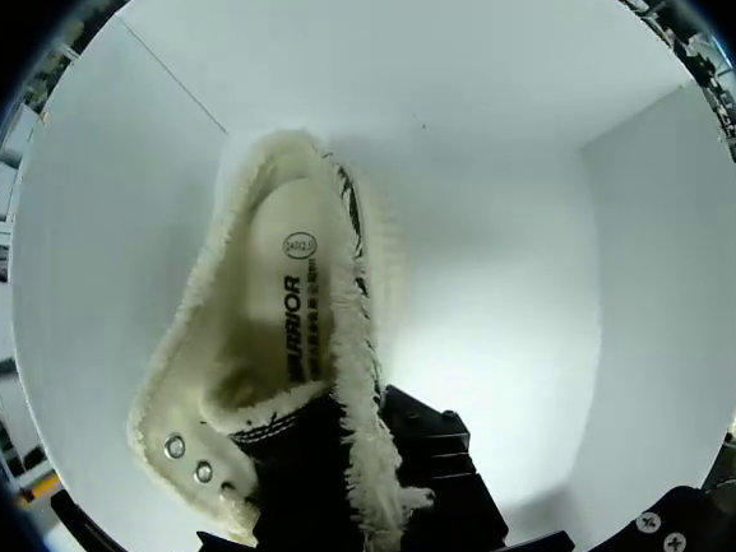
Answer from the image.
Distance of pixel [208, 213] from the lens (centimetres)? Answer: 14.6 centimetres
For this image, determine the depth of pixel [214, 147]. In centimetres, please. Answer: 14.3 centimetres
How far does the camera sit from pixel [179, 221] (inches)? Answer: 4.6 inches
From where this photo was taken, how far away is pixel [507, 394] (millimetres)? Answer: 150 millimetres
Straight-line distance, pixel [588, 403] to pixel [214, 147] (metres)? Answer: 0.345 metres
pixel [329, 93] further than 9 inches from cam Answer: no
